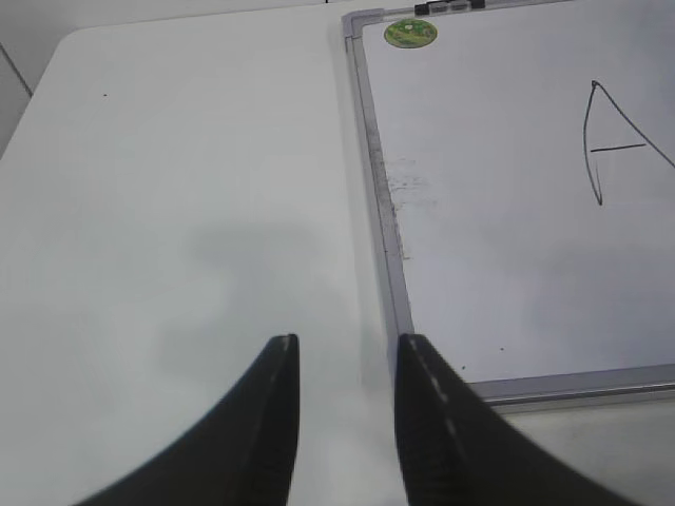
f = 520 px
**Which is farther from the spot the photo was taken from, the spot at pixel (532, 254) or the spot at pixel (306, 74)?**
the spot at pixel (306, 74)

**From where the camera stands, is the spot at pixel (604, 426) or the spot at pixel (344, 233) closer?**
the spot at pixel (604, 426)

**What is the distance between the camera and the spot at pixel (421, 186) (m)?**
0.407 m

**Find the real distance, not the image one, between the spot at pixel (236, 332) and the spot at pixel (306, 74). Give it in m.**
0.291 m

**Distance of the spot at pixel (389, 205) from the lens (m)?**
0.398 m

**Next, the distance between the spot at pixel (421, 186) and the spot at pixel (532, 254). Give it in m.**
0.098 m

**I'd like the distance from the camera to the spot at pixel (236, 332). Give it in m.**
0.352 m

**How far is the spot at pixel (389, 205) to the spot at pixel (604, 426) (m)?**
0.200 m

